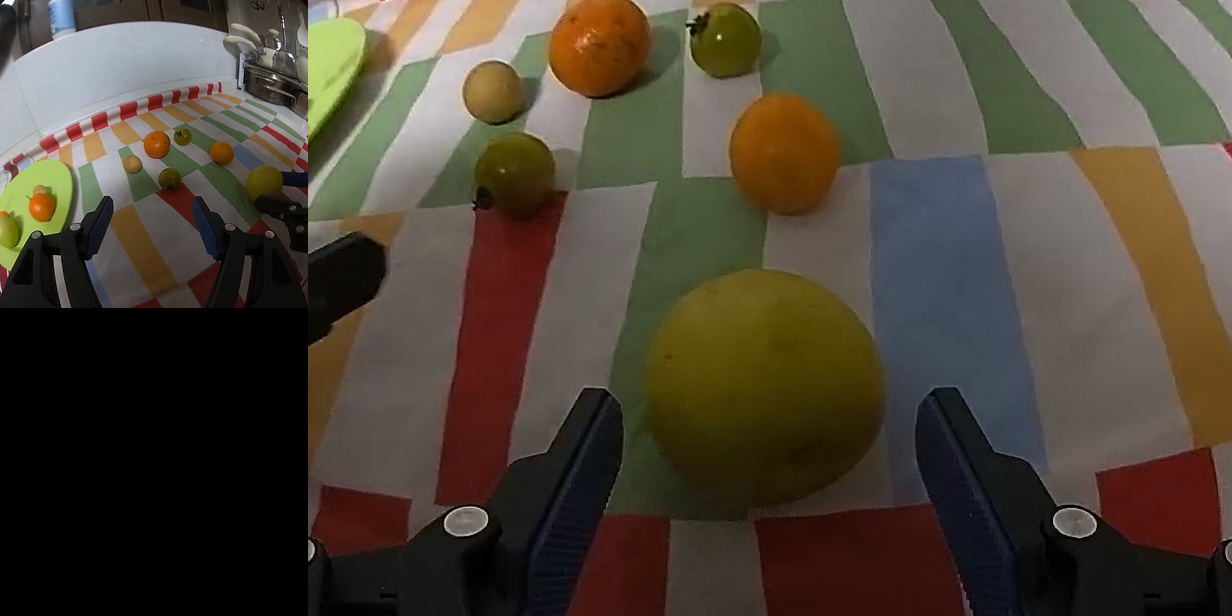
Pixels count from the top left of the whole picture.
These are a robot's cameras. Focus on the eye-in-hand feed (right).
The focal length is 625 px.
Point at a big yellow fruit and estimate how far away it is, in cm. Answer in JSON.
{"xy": [763, 393], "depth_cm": 10.7}
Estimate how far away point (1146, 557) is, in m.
0.068
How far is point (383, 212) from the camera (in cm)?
21.3
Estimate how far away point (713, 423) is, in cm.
10.8
